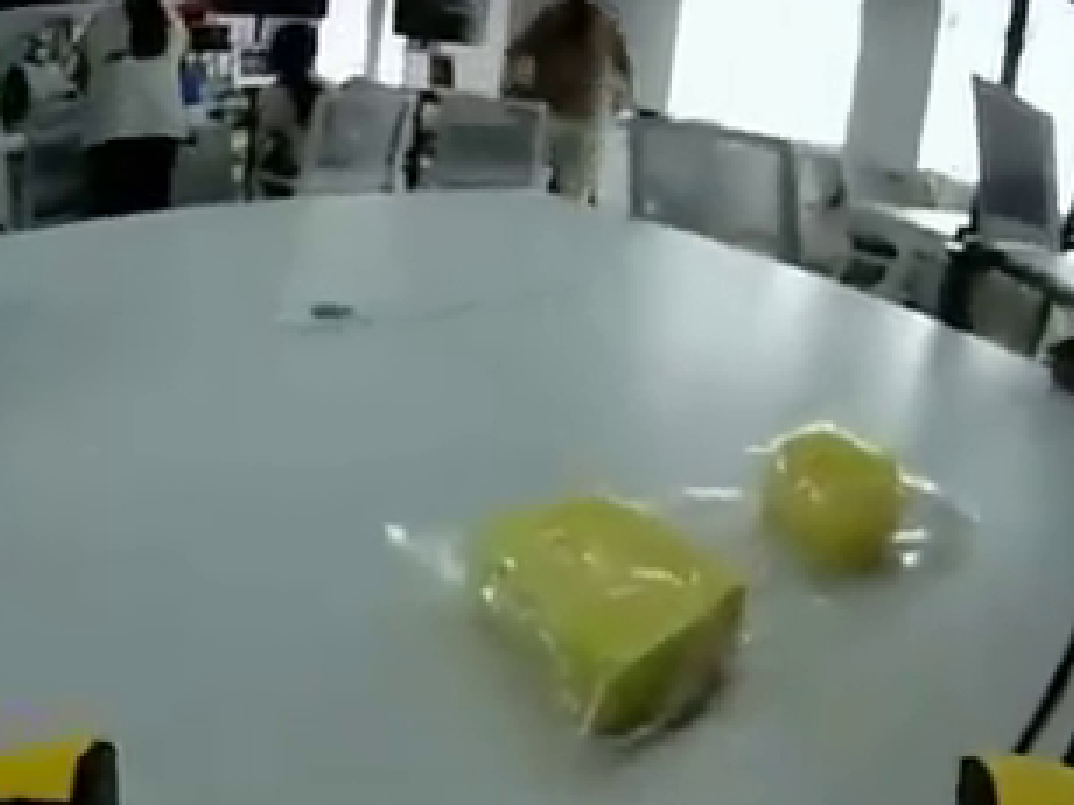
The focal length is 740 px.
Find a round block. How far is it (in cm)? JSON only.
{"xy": [830, 495], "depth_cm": 35.8}
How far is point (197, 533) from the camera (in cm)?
30.5
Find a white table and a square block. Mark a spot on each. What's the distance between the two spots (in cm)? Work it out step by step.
White table: at (82, 509), depth: about 30.4 cm
Square block: at (603, 600), depth: about 25.0 cm
Difference in the image plane: about 24.1 cm
Depth difference = 30.4 - 25.0 = 5.4 cm
Total distance = sqrt(difference in the image plane^2 + depth difference^2) = sqrt(24.1^2 + 5.4^2) = 24.7 cm
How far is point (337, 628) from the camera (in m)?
0.27
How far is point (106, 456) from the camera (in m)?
0.34
